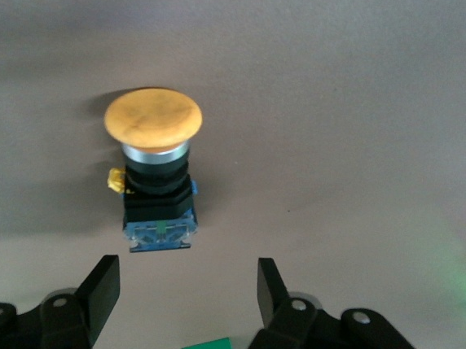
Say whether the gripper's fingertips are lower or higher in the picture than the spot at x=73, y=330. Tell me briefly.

In the picture, the gripper's fingertips appear higher than the spot at x=73, y=330.

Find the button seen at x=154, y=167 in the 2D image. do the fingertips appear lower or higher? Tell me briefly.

In the 2D image, the fingertips appear lower than the button seen at x=154, y=167.

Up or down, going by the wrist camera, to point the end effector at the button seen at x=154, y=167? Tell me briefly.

Up, in the image.

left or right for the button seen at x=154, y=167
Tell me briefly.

Left, judging by the image.

